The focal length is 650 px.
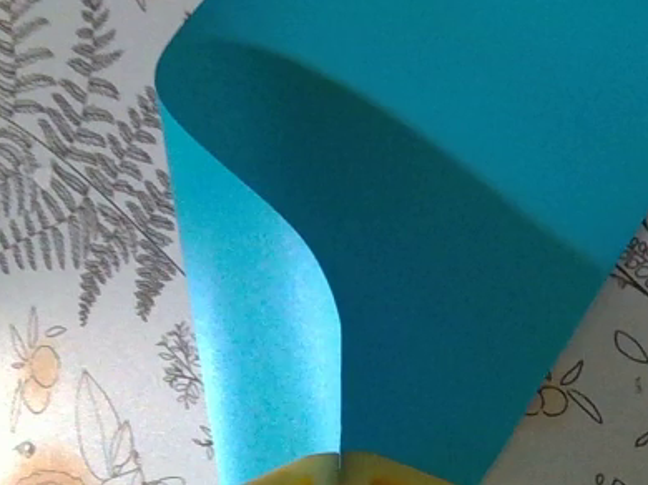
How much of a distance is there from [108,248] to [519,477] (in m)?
0.105

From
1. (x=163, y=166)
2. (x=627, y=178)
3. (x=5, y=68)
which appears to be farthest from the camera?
(x=5, y=68)

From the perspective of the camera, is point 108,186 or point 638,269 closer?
point 638,269

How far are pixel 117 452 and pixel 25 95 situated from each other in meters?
0.098

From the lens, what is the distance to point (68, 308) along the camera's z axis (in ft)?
0.531

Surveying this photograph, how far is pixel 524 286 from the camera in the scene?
0.338ft

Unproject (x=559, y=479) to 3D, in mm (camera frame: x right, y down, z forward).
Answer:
(39, 40, 108)

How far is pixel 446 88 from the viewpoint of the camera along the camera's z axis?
11.0 centimetres

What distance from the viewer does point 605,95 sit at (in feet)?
0.338

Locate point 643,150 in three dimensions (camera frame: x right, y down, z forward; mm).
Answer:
(51, -15, 102)

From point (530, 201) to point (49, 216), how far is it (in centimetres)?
12.2

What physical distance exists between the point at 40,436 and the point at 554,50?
0.482 ft

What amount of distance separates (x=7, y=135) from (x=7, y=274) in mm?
38

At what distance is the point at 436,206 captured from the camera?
106 mm

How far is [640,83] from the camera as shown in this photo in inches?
4.00

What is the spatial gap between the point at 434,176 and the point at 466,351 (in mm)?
29

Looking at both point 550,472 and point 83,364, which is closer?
point 550,472

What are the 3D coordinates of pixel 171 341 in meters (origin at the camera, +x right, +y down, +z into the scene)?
(-0.034, 0.022, 0.147)

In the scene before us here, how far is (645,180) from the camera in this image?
0.102 meters

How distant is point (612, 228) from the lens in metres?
0.103

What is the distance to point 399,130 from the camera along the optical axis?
110 millimetres

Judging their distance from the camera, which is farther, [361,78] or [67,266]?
[67,266]

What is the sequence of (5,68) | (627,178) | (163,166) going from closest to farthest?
(627,178) < (163,166) < (5,68)
